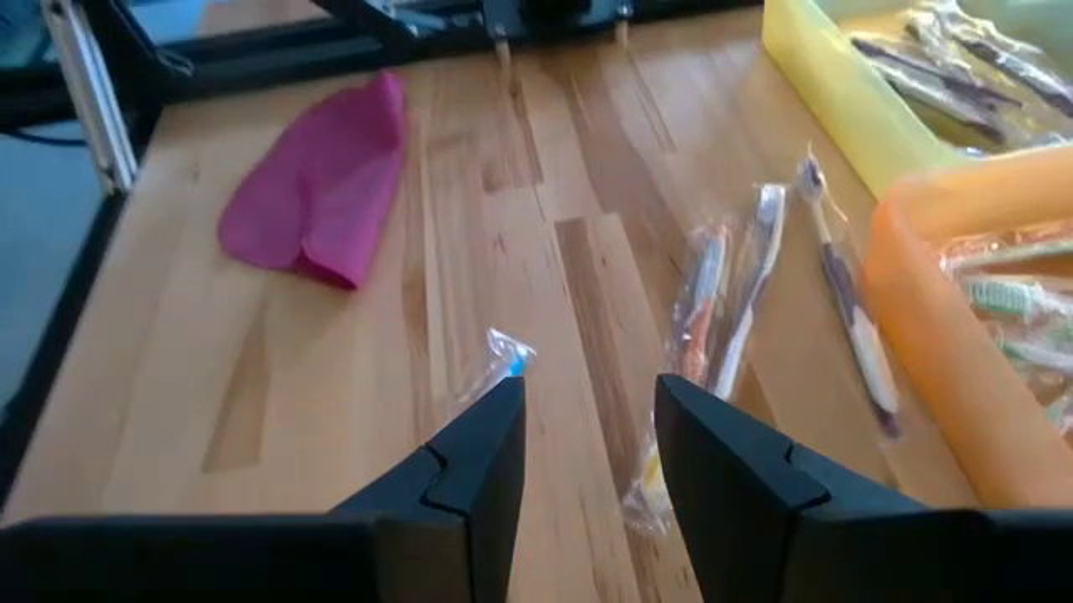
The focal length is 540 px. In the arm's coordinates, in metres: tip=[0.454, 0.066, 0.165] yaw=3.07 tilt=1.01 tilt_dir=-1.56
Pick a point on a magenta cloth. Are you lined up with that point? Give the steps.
Magenta cloth: pixel (304, 216)
Going straight down, the gripper lands at: (620, 568)
Gap right in the picture ≈ -0.203 m
Gap up in the picture ≈ 0.224 m
Picture right, in the arm's axes = (cos(yaw), sin(yaw)) = (cos(3.07), sin(3.07)) = (-0.997, 0.072)
Picture up, in the arm's axes = (-sin(yaw), cos(yaw)) = (-0.072, -0.997)
Move = gap right × picture right + gap up × picture up = -0.203 × (-0.997, 0.072) + 0.224 × (-0.072, -0.997) = (0.186, -0.238) m
Goal = tip + move = (0.454, 0.066) + (0.186, -0.238) = (0.640, -0.172) m
Distance to move = √(0.186² + (-0.238)²) = 0.302 m
Lined up (within 0.02 m)? 0.302 ≥ 0.02, so no
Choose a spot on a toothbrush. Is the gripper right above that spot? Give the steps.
Toothbrush: pixel (862, 332)
Going straight down, the gripper lands at: (620, 568)
Gap right in the picture ≈ 0.139 m
Gap up in the picture ≈ 0.113 m
Picture right, in the arm's axes = (cos(yaw), sin(yaw)) = (cos(3.07), sin(3.07)) = (-0.997, 0.072)
Picture up, in the arm's axes = (-sin(yaw), cos(yaw)) = (-0.072, -0.997)
Move = gap right × picture right + gap up × picture up = 0.139 × (-0.997, 0.072) + 0.113 × (-0.072, -0.997) = (-0.147, -0.103) m
Goal = tip + move = (0.454, 0.066) + (-0.147, -0.103) = (0.307, -0.037) m
Distance to move = √((-0.147)² + (-0.103)²) = 0.179 m
Lined up (within 0.02 m)? 0.179 ≥ 0.02, so no
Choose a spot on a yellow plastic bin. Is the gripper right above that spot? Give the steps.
Yellow plastic bin: pixel (892, 148)
Going straight down, the gripper lands at: (620, 568)
Gap right in the picture ≈ 0.179 m
Gap up in the picture ≈ 0.217 m
Picture right, in the arm's axes = (cos(yaw), sin(yaw)) = (cos(3.07), sin(3.07)) = (-0.997, 0.072)
Picture up, in the arm's axes = (-sin(yaw), cos(yaw)) = (-0.072, -0.997)
Move = gap right × picture right + gap up × picture up = 0.179 × (-0.997, 0.072) + 0.217 × (-0.072, -0.997) = (-0.194, -0.203) m
Goal = tip + move = (0.454, 0.066) + (-0.194, -0.203) = (0.260, -0.137) m
Distance to move = √((-0.194)² + (-0.203)²) = 0.281 m
Lined up (within 0.02 m)? 0.281 ≥ 0.02, so no
